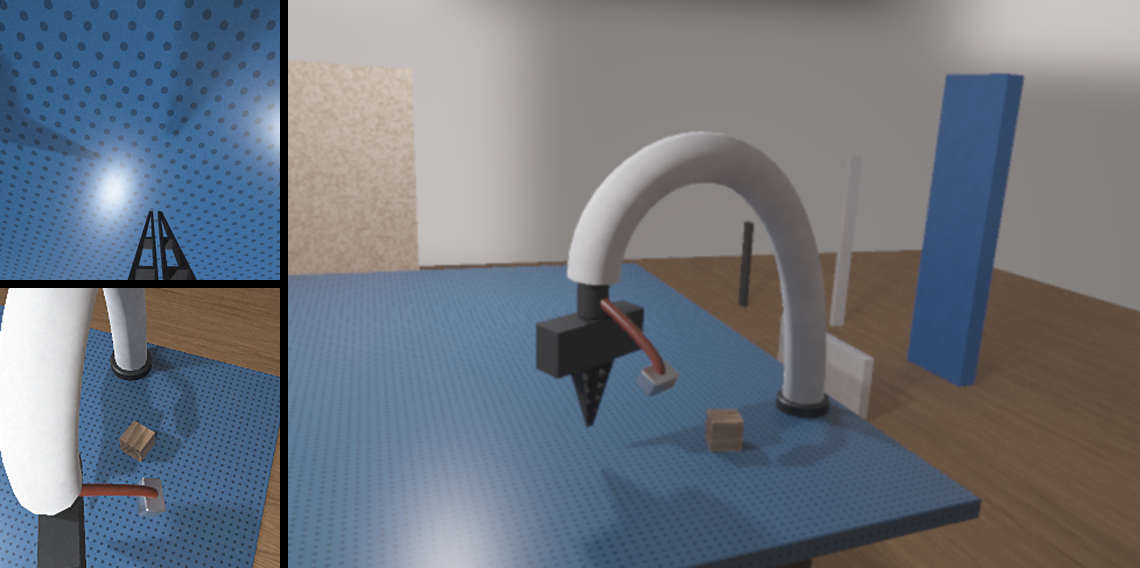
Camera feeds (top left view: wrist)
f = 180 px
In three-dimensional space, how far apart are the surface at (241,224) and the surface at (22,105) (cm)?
I get 24.4 centimeters.
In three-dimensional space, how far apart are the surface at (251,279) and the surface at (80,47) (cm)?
I get 34.5 centimeters.
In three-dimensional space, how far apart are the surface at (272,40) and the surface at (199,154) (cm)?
I get 9.3 centimeters.
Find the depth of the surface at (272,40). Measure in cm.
Somewhere near 11.3 centimeters.
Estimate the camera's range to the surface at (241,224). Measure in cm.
Depth: 19.4 centimeters.
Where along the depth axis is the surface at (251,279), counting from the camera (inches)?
The camera is 9.6 inches from the surface at (251,279).
